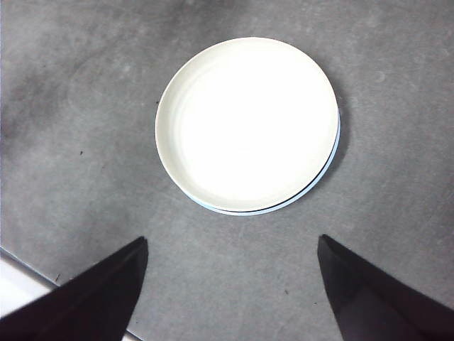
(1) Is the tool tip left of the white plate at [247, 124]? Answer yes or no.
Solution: yes
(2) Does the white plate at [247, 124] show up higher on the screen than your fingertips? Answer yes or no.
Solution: yes
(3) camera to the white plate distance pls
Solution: 38.6 cm
